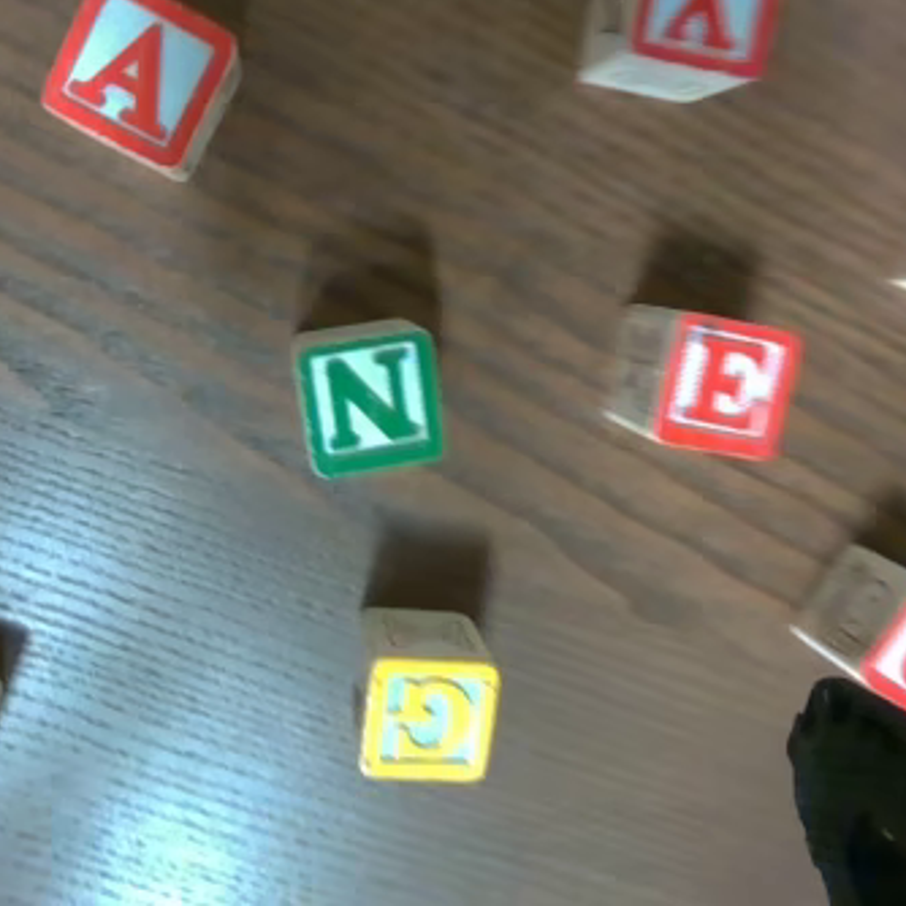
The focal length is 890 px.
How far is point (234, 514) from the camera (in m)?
0.224
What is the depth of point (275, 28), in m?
0.203
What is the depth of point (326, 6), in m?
0.204
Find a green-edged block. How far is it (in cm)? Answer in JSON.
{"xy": [364, 364], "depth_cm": 18.9}
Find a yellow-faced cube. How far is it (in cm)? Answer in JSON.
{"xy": [429, 706], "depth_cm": 20.7}
